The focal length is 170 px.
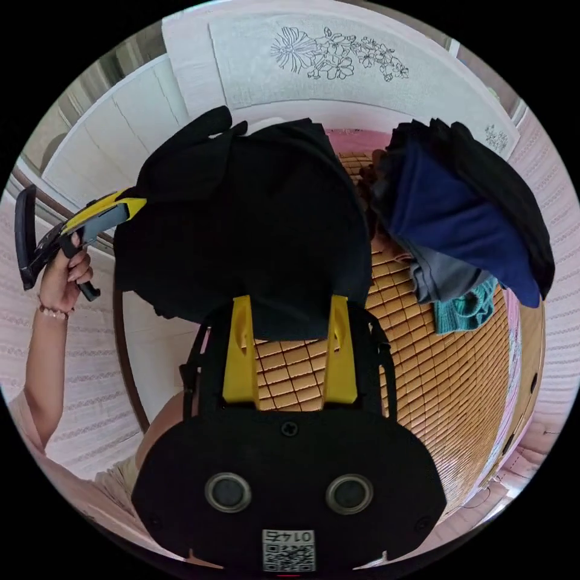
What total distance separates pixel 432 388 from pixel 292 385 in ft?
0.91

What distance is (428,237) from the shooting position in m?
0.16

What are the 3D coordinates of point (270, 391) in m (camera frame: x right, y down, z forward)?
(-0.032, 0.149, 0.243)

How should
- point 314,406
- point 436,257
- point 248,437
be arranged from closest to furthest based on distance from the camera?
point 248,437 < point 436,257 < point 314,406

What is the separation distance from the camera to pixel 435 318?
24.9 centimetres

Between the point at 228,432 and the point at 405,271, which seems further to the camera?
the point at 405,271

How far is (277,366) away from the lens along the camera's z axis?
250 millimetres

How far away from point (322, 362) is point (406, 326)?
163mm

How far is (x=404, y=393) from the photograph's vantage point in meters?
0.24

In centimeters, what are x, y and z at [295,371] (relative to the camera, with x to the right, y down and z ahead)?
(0.8, 11.4, 24.8)

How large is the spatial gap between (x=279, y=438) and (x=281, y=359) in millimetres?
217

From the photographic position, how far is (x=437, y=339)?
25.0 centimetres

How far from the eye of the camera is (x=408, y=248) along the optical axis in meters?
0.19

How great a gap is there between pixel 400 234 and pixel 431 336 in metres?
0.21

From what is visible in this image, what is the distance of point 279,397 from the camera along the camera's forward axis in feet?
0.79

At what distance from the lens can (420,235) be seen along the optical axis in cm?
16.5

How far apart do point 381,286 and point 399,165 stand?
0.19 metres

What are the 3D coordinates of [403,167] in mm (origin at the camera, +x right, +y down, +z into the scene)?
(118, -134, 122)

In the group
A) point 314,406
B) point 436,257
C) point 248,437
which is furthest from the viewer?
point 314,406

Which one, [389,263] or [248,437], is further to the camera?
[389,263]

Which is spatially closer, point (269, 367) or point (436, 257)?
point (436, 257)

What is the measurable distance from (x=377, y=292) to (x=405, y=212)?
0.14 m

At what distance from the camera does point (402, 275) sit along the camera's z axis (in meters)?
0.27
